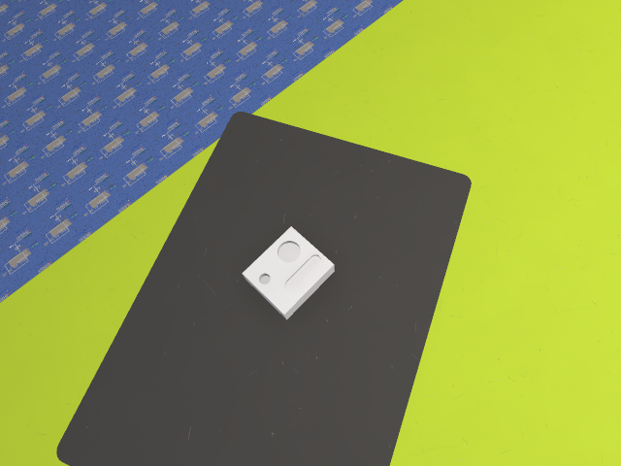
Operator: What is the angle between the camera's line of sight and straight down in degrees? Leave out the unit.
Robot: 23
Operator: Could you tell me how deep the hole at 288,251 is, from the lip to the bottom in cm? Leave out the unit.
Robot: 0.7
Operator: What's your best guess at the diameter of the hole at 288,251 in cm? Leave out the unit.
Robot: 3.2
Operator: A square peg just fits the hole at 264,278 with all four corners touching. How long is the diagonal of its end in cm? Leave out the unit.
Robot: 1.5
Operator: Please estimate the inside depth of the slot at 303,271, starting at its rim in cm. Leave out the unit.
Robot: 0.5
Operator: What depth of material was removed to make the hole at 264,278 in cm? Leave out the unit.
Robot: 1.0
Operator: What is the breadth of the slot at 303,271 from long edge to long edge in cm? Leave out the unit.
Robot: 1.4
